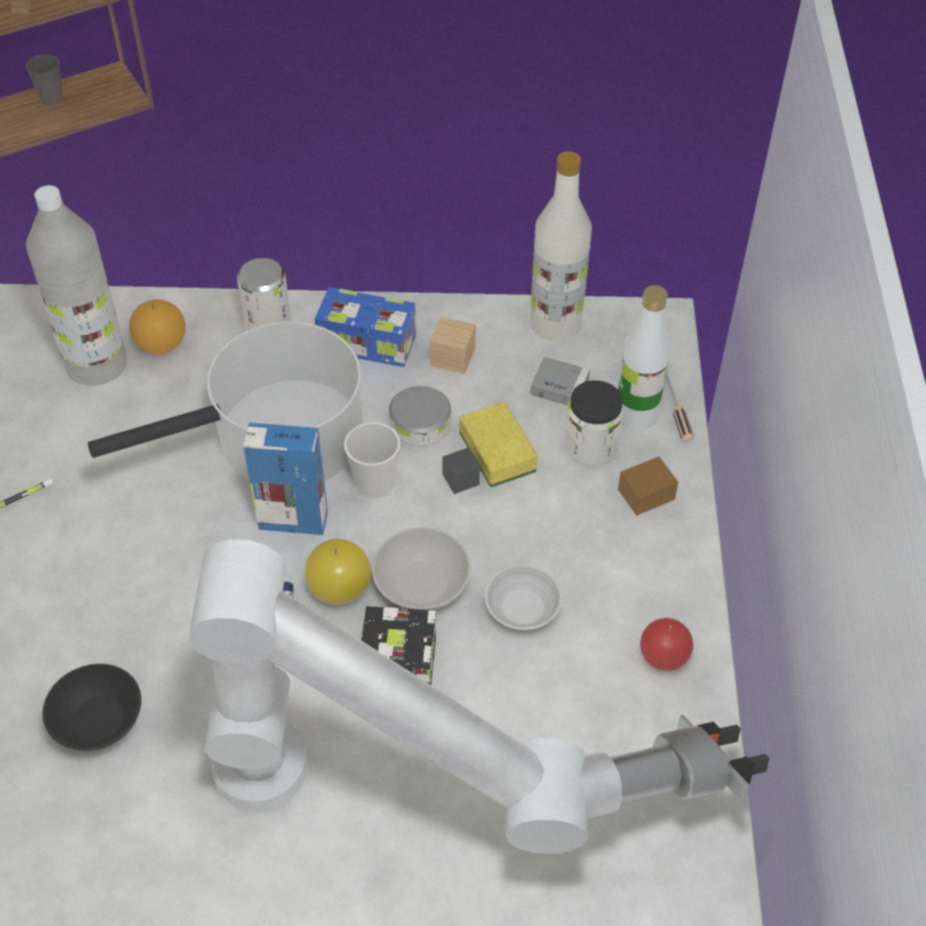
the cup at <373, 451> depth (from camera):
6 ft
the bottle at <645, 363> depth (from camera):
6 ft
the point at <311, 575> depth (from camera):
6 ft
the screwdriver at <681, 417> depth (from camera):
6 ft
the point at <119, 345> depth (from camera):
6 ft
the point at <580, 628> depth (from camera):
6 ft
